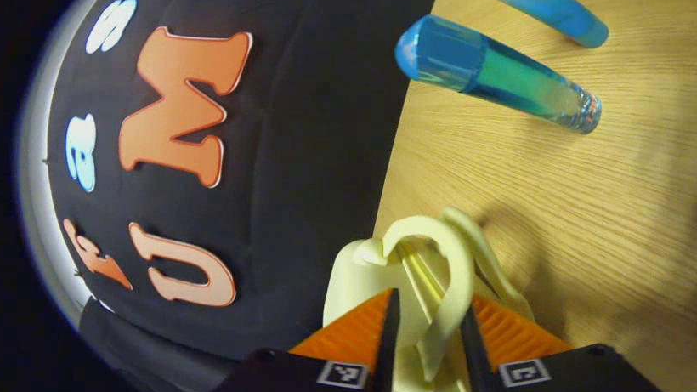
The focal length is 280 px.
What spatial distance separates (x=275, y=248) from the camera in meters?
0.725

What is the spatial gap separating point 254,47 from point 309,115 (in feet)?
0.830

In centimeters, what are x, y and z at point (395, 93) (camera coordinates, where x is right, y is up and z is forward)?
(11.1, 30.2, 65.0)

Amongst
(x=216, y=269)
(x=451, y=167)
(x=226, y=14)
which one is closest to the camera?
(x=451, y=167)

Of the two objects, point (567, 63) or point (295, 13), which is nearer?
point (567, 63)

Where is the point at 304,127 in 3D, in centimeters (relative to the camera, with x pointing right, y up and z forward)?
(-11.3, 18.6, 64.3)

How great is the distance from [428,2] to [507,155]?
558 millimetres

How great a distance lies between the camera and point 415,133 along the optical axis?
0.517 metres

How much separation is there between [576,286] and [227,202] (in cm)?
71.6

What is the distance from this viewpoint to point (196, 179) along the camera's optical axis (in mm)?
628

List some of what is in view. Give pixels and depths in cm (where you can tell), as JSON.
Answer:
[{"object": "small pale-yellow suitcase", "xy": [365, 281]}, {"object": "blue-green bottle", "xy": [498, 79], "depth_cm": 10.4}, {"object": "wooden table", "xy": [688, 203]}]

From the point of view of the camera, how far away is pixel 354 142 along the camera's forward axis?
673 millimetres

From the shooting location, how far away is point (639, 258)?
0.084 m

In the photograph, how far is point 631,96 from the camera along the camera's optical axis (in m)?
0.088

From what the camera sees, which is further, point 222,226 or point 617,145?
point 222,226

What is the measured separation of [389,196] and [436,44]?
1.820 feet

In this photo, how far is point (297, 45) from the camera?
0.574 meters

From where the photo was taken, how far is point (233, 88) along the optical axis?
571 mm
